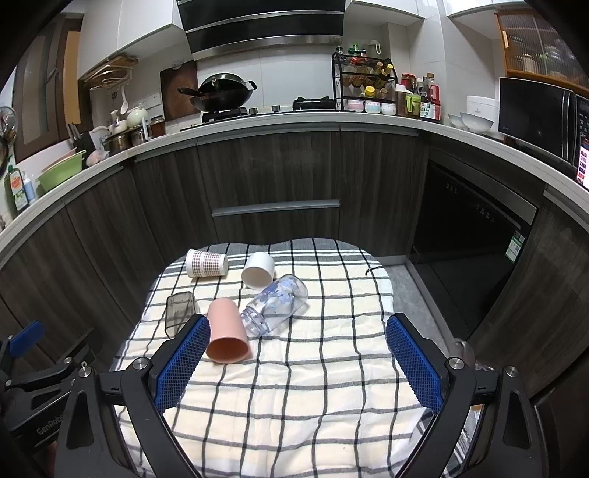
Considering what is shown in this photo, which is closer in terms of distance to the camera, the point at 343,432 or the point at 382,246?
the point at 343,432

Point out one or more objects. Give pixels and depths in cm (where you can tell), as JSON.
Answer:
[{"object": "cloth", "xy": [295, 386], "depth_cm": 31.2}, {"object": "pink cup", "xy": [225, 333], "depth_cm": 32.3}, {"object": "checked paper cup", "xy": [205, 263], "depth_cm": 50.5}, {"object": "clear printed cup", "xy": [275, 305]}, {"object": "smoky square cup", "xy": [178, 313], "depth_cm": 37.3}, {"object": "small white cup", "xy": [258, 269], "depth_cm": 46.4}]

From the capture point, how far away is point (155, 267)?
1.072m

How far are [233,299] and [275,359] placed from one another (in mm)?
178

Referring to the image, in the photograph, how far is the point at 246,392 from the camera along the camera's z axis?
11.98 inches

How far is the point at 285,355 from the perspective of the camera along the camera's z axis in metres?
0.361

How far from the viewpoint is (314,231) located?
1.077 metres

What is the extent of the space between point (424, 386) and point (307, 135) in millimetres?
910

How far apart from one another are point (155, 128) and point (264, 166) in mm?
879

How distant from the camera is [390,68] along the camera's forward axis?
852 mm

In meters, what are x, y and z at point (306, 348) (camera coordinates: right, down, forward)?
(0.015, 0.167, 0.372)

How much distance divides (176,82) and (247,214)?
1.086 metres

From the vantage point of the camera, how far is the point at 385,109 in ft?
3.145

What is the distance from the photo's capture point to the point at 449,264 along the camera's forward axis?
76.7 centimetres

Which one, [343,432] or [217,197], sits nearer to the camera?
[343,432]

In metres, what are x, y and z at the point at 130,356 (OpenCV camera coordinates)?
(-0.346, 0.215, 0.336)

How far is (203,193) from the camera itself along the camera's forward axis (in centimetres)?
93.9

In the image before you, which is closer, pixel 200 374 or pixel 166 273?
pixel 200 374
